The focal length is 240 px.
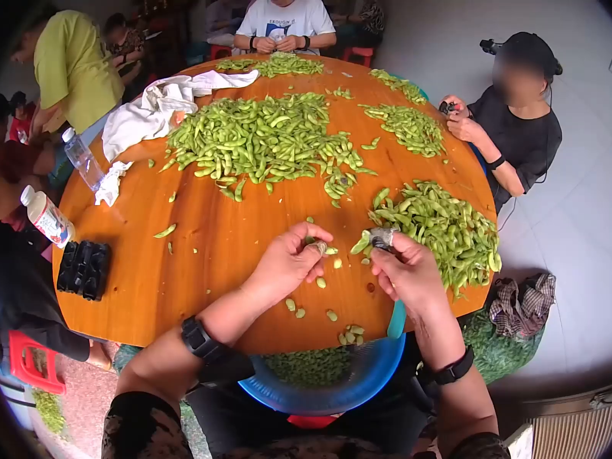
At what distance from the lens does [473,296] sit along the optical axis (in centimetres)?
33.8

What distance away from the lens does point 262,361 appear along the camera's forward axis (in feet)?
1.730

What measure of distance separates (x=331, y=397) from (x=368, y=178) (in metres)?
0.493

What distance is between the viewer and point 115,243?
1.148ft

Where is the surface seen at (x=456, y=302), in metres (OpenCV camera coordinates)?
(0.261, 0.130, 0.336)

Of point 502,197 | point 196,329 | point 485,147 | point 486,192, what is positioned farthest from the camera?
point 502,197

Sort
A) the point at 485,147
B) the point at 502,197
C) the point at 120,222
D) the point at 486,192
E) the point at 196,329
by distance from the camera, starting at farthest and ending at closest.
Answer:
the point at 502,197
the point at 485,147
the point at 486,192
the point at 120,222
the point at 196,329

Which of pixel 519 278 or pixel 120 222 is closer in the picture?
pixel 120 222

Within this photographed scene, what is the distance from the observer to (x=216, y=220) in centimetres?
39.2

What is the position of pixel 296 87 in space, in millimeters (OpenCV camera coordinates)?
(-37, -455, 657)

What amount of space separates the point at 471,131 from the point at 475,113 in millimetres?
311

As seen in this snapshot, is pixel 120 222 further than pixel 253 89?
No

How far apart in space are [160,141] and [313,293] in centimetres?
54.0

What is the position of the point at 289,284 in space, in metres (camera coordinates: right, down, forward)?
(-0.020, 0.064, 0.273)

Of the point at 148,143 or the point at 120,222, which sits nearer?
the point at 120,222

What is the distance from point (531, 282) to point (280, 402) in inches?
40.37

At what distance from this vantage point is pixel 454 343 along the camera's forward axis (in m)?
0.216

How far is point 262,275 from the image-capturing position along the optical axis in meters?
0.272

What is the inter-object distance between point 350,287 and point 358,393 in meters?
0.286

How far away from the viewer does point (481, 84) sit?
171.8 cm

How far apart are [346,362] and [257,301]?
16.67 inches

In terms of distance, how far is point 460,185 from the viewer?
0.493 meters

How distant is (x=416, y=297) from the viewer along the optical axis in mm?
231
